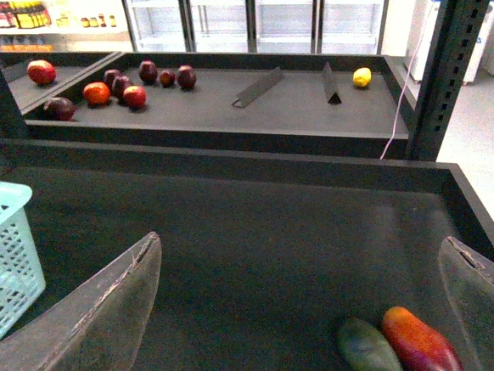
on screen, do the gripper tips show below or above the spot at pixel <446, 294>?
above
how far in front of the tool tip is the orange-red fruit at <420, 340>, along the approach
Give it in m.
0.201
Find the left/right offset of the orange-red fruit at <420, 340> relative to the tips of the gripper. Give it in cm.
right 19.1
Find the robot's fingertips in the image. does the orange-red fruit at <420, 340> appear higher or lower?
lower
